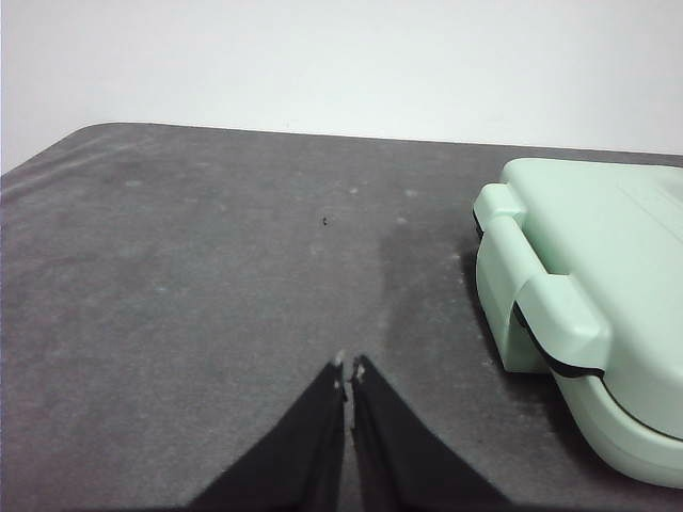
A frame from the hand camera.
Relative to the camera, the spot at column 165, row 381 sits at a depth of 0.29 m.
The z-distance from the camera to the spot at column 569, row 237 is 0.28 m.
Seen from the camera, of the spot at column 427, row 20 and the spot at column 260, row 483 the further one is the spot at column 427, row 20.
Straight-line distance, the spot at column 251, row 294 to the spot at column 165, row 381: 0.10 m.
In camera coordinates, the spot at column 514, row 105 has a depth of 0.69 m.
Of the spot at column 438, row 121 and the spot at column 251, row 294, the camera is closer to the spot at column 251, row 294.
As the crow flies, the spot at column 569, row 237 to the spot at column 260, row 483 is 0.26 m.
Taking depth into account, the spot at column 438, row 121 and the spot at column 514, row 105 are 0.11 m apart.
